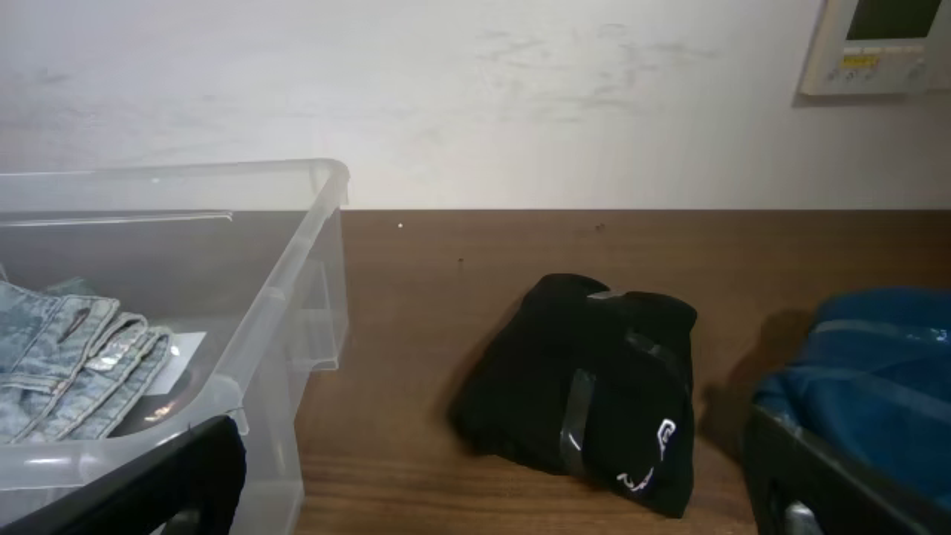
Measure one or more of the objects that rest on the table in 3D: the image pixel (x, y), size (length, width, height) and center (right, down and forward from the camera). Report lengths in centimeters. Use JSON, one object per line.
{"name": "black folded clothing", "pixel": [571, 344], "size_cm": [16.1, 13.5, 5.7], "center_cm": [7.7, 6.8, 32.6]}

